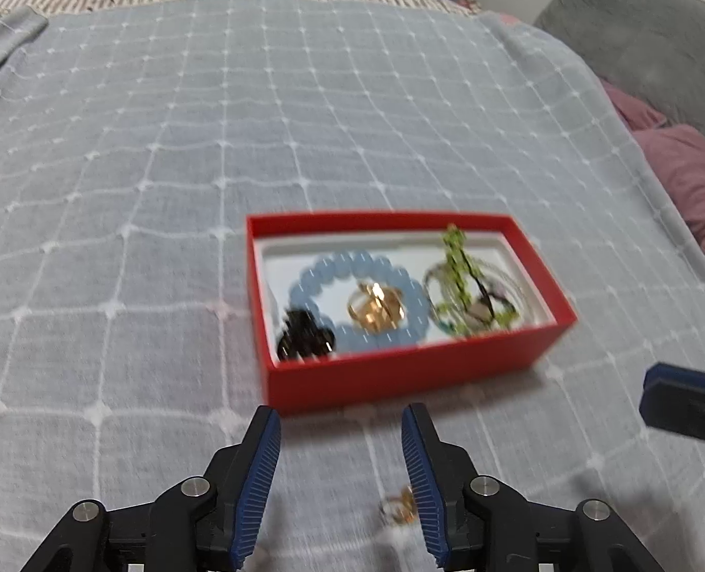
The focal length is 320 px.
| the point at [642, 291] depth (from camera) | 0.335 meters |
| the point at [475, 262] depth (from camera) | 0.241 meters |
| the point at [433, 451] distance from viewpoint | 0.089 meters |
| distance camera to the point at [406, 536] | 0.152 meters |
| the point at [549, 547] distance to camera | 0.058 meters |
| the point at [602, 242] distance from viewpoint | 0.382 meters |
